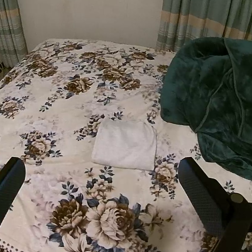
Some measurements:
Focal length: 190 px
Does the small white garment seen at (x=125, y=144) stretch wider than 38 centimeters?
No

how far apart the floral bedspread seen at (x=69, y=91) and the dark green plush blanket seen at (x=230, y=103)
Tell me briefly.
Around 88.1 centimeters, point to point.

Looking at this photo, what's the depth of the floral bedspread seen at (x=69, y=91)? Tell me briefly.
Close to 105.5 centimeters.

